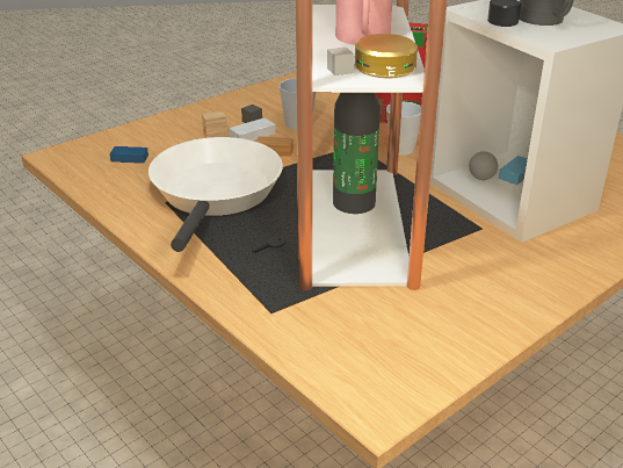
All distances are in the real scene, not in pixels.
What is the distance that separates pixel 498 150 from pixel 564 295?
42.9cm

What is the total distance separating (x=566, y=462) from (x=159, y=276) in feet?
3.384

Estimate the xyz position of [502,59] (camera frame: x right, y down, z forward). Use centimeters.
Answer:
(34.7, -31.6, 139.8)

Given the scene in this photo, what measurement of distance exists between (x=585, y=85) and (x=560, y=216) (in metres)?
0.240

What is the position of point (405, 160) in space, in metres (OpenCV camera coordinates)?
(0.186, -0.145, 1.533)

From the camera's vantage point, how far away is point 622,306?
7.119 ft

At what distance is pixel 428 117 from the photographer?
1.023 metres

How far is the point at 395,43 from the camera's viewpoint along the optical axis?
3.443 ft

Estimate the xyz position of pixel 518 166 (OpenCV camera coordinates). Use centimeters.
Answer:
(38.4, -12.5, 143.4)

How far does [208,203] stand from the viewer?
1315 millimetres

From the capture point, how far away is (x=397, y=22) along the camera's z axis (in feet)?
4.048

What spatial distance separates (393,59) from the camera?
1.020 metres

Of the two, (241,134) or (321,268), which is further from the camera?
(241,134)

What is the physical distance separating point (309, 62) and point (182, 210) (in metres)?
0.481

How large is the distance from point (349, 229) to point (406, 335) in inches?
10.67

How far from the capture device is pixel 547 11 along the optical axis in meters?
1.199

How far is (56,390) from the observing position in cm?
190.4

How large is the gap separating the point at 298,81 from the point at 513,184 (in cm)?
58.4

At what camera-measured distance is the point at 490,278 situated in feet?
3.960
